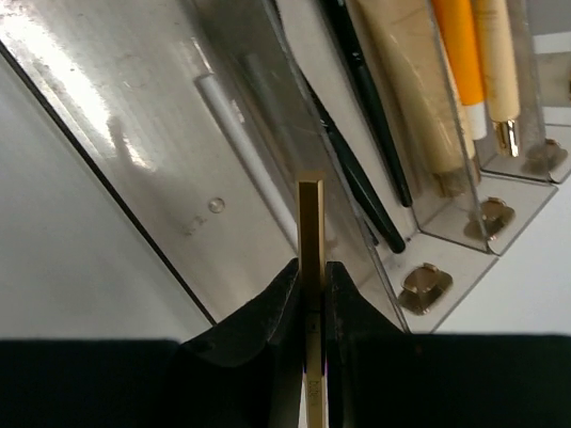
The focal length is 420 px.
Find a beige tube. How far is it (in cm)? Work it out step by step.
Location: (494, 36)
Opposite edges: (482, 58), (514, 54)
Size in the image = √((514 - 482)² + (58 - 54)²) = 32 px
True size ≈ 1.8 cm
Depth = focal length · true size / size in the image = 420 · 1.8 / 32 = 23.6 cm
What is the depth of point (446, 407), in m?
0.030
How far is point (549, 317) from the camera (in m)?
0.500
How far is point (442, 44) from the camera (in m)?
0.253
